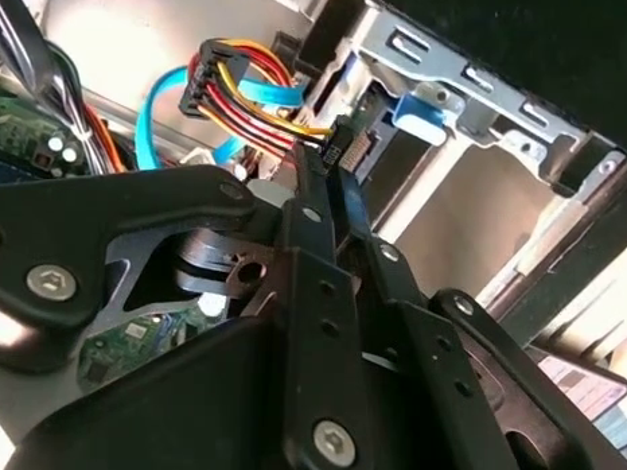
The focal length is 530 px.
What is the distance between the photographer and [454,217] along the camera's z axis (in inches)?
10.83

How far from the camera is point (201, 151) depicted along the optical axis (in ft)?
1.006

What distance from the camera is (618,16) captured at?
0.142 meters

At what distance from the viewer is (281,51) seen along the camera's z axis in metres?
0.268

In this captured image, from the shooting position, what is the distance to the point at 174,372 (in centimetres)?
7.2

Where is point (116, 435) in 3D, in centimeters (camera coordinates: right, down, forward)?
(-2.3, 2.3, 6.0)

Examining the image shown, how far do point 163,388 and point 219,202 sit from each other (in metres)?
0.048

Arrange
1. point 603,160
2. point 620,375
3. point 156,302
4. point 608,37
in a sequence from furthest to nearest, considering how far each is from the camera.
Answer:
point 620,375
point 603,160
point 608,37
point 156,302

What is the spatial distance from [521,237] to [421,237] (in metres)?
0.081

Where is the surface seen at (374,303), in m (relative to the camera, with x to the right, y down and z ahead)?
(0.013, 0.014, 0.113)

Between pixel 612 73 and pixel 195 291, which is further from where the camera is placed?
pixel 612 73

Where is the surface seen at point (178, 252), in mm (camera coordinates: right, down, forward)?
(-28, 4, 109)

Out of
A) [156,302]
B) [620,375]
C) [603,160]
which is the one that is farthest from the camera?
[620,375]

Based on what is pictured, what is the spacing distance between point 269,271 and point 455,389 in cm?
4.1

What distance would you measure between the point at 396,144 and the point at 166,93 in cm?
18.7

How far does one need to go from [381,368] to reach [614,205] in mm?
121

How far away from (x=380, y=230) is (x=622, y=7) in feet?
0.320

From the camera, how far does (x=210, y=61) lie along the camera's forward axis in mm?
175

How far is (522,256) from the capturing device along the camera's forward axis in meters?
0.191

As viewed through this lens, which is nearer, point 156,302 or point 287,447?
point 287,447

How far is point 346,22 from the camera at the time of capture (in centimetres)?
14.0

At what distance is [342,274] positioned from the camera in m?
0.101
